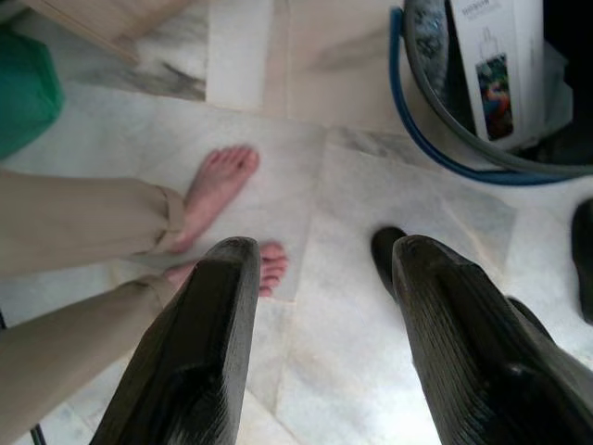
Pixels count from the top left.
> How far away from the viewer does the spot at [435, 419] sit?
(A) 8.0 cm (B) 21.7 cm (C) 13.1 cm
A
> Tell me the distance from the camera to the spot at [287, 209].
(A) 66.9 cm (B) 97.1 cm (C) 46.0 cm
A
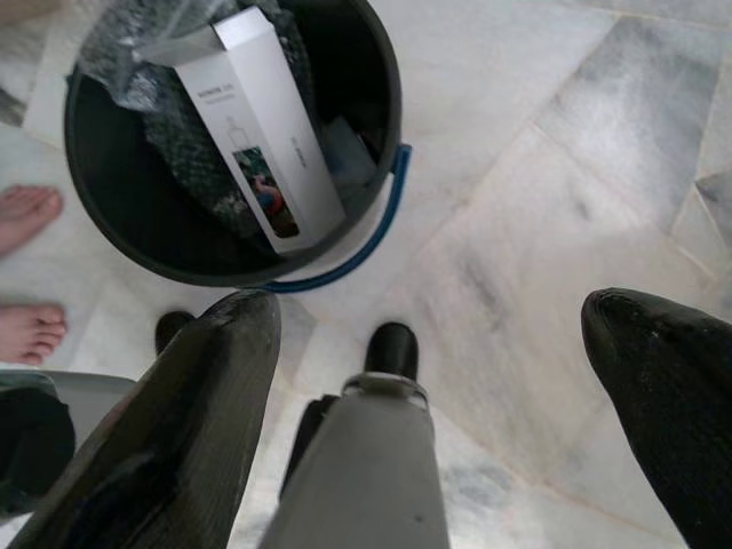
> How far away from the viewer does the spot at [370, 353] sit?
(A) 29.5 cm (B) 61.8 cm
B
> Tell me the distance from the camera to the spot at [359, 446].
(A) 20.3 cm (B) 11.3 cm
A
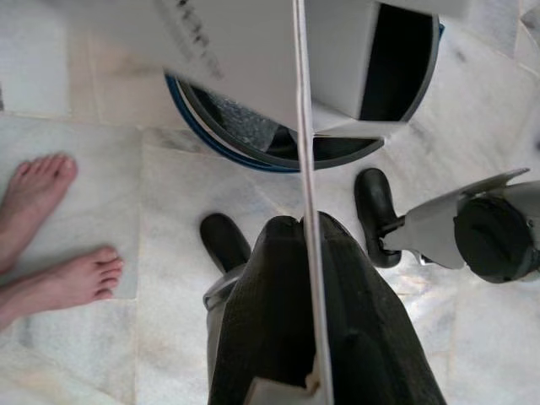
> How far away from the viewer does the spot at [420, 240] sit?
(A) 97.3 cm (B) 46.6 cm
B
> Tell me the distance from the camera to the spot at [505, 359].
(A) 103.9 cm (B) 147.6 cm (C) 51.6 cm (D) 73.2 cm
D
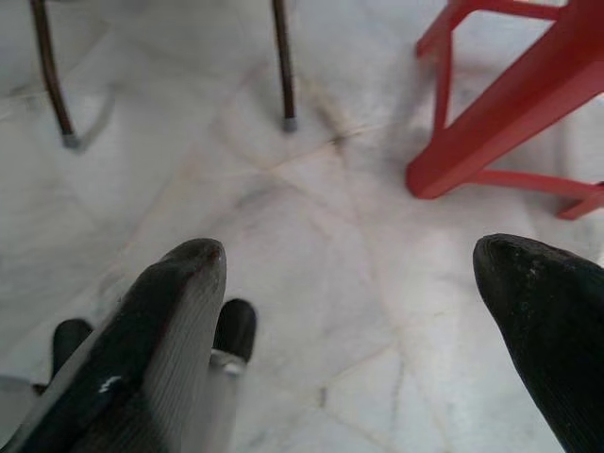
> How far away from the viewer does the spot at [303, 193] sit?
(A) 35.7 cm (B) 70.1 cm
B
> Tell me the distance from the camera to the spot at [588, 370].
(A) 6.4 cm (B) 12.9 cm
A
